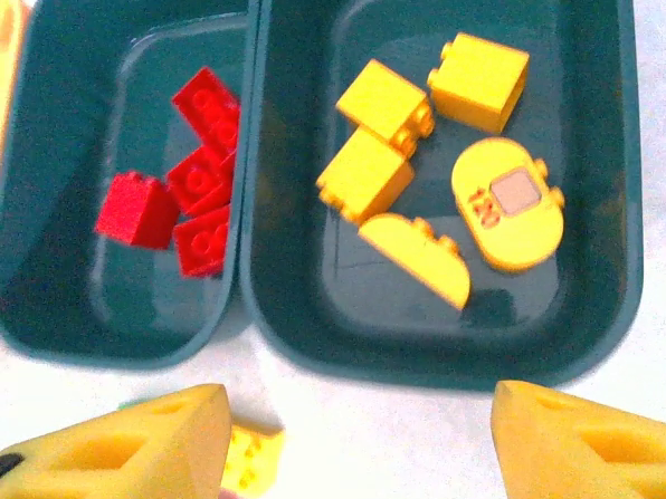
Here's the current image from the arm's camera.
### sideways and vertical correction to aim the gripper at the end teal tub at pixel (612, 105)? Answer in a sentence.
The planar move that aligns the end effector with the end teal tub at pixel (612, 105) is 0.105 metres right and 0.043 metres up.

### From the tips of the fingers, how far forward along the approach axis is the end teal tub at pixel (612, 105)? Answer in a sentence.
Looking down the gripper's axis, the fingertips are behind the end teal tub at pixel (612, 105) by 0.118 metres.

